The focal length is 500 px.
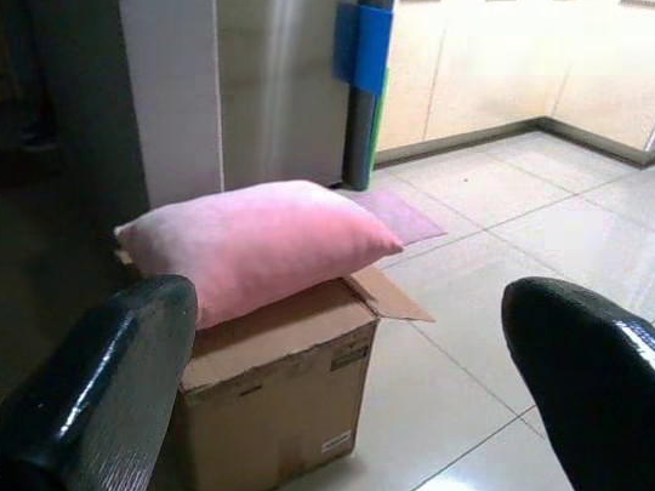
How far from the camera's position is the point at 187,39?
781 millimetres

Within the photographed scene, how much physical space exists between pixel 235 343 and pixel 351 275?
0.247m

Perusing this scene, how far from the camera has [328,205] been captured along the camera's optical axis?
2.583 ft

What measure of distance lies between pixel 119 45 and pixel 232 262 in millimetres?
390

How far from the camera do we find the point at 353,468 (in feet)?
3.008

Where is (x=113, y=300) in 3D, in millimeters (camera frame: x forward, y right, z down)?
(80, -35, 9)

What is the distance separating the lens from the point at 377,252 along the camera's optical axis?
2.611ft

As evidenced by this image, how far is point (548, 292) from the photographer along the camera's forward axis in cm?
9.1

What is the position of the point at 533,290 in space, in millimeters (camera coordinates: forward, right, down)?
(96, 39, 9)

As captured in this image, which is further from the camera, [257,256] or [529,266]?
[529,266]

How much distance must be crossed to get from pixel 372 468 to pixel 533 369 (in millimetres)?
914

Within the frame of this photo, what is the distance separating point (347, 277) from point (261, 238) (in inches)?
8.04

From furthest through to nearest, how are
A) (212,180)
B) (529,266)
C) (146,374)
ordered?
(529,266), (212,180), (146,374)

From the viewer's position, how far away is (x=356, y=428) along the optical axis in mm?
909

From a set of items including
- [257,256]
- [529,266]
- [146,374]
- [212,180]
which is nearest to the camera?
[146,374]

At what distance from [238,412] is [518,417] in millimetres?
622

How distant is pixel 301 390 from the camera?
761 mm

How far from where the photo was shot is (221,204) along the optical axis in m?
0.770

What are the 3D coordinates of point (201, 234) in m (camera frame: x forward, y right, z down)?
(0.703, -0.178, -0.015)

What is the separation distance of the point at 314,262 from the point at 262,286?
0.088 meters

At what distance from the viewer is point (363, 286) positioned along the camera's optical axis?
846mm

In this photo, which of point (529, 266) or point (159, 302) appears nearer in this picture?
point (159, 302)
